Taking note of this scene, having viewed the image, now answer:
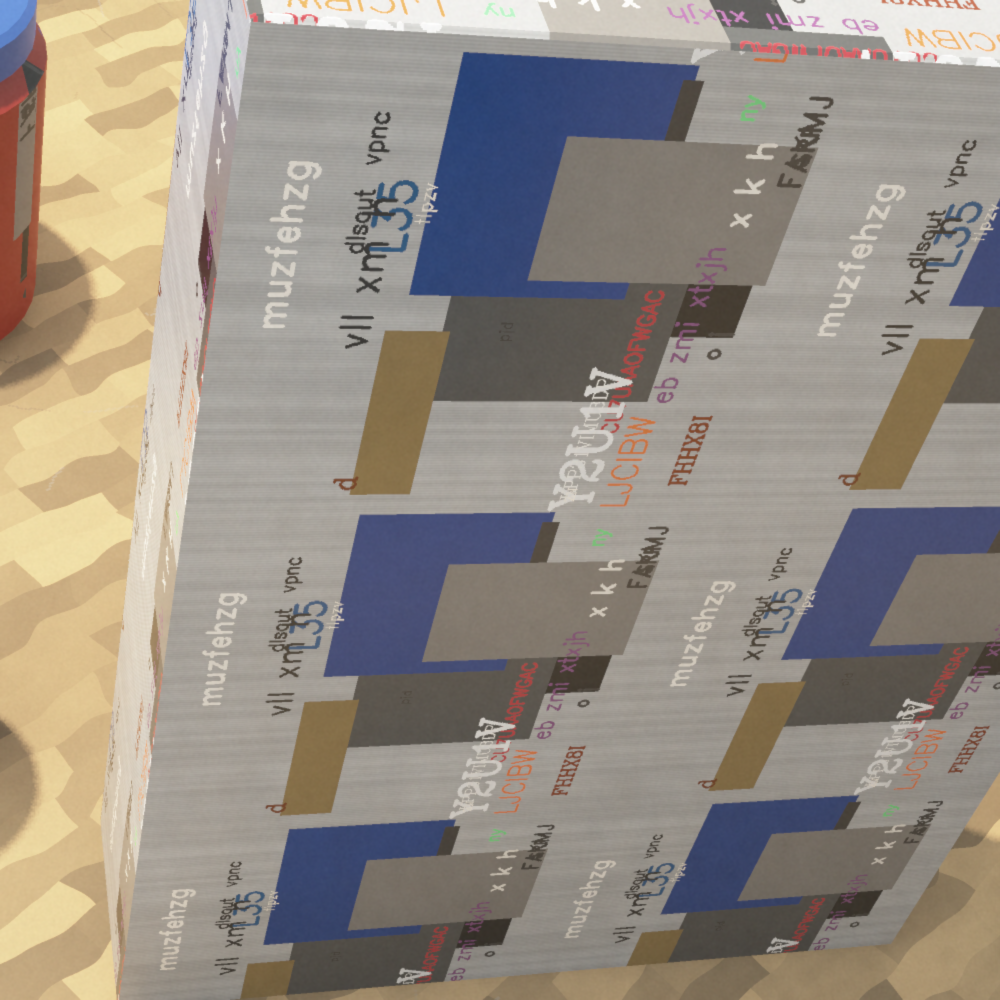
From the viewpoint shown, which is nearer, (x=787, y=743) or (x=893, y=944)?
(x=787, y=743)

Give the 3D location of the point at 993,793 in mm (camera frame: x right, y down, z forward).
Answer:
(139, 83, 558)

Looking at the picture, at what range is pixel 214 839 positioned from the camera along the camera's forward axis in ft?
1.36

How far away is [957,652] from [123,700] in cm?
18.2

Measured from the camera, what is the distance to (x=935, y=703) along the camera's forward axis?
43.4cm

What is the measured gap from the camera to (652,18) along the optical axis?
0.29 m

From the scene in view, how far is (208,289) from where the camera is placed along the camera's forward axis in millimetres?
312

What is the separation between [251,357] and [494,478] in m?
0.06

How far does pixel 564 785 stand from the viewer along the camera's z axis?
42.7cm

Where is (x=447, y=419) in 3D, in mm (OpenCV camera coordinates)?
(-9, -14, 337)

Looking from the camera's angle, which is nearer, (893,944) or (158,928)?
(158,928)

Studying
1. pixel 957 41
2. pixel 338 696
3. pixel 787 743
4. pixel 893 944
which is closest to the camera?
pixel 957 41

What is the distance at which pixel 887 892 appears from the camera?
19.40 inches

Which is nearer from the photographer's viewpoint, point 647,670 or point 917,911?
point 647,670

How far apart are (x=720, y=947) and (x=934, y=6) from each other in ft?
0.86

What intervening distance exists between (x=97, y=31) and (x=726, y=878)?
420mm

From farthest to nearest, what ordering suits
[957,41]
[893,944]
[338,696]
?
[893,944] → [338,696] → [957,41]

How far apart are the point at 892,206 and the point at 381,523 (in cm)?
10.4

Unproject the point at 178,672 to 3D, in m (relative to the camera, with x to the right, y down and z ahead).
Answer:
(-0.060, 0.032, 0.372)

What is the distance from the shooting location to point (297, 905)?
44.0 centimetres

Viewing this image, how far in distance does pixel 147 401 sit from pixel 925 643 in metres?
0.17

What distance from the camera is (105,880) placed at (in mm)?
480

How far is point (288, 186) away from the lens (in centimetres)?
29.4
